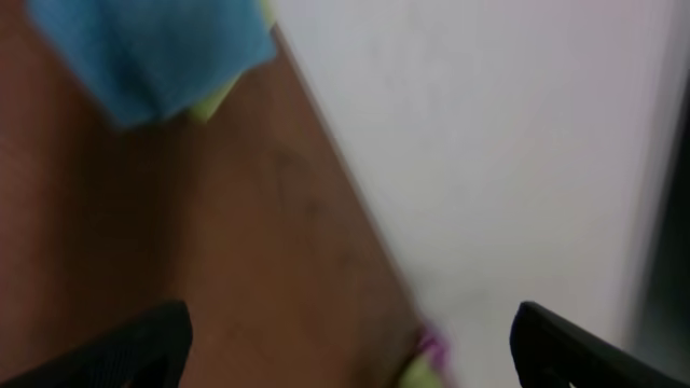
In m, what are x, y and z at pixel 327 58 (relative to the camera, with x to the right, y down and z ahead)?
(-0.026, -0.171, 0.440)

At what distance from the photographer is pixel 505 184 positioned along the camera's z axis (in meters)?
0.507

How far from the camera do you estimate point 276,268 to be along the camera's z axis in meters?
0.420

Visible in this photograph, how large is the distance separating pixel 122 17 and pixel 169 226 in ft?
0.552

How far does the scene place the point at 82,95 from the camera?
0.829 ft

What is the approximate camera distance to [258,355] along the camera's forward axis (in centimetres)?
40.3

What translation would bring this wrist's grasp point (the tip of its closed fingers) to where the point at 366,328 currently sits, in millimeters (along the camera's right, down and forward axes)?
(32, 195, 503)

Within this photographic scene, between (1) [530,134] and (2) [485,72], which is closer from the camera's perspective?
(2) [485,72]

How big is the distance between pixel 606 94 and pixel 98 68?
488 millimetres

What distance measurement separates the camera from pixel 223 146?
352 mm

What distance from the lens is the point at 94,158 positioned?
0.856 feet

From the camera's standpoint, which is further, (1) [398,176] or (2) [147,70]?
(1) [398,176]

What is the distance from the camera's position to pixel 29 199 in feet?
0.763

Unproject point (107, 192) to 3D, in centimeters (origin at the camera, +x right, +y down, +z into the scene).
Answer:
(-18.6, -0.2, 26.9)

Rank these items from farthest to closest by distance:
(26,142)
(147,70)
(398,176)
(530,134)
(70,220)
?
(398,176)
(530,134)
(147,70)
(70,220)
(26,142)

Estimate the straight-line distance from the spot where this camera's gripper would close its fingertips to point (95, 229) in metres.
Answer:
0.254

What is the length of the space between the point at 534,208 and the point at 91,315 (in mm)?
548

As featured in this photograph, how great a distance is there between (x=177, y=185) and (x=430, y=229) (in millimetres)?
430

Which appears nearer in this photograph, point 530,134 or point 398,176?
point 530,134

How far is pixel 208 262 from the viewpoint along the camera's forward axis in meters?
0.345

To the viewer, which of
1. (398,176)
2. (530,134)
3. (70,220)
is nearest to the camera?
(70,220)

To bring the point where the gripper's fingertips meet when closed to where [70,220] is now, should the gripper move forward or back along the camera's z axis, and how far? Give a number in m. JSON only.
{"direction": "forward", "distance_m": 0.155}

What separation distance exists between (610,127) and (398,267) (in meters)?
0.413

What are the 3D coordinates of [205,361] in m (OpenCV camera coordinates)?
(-0.143, 0.167, 0.348)

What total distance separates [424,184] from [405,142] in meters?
0.085

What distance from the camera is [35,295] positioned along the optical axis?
0.237 meters

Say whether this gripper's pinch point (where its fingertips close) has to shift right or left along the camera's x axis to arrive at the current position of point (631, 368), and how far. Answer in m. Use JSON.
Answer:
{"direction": "right", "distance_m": 0.050}
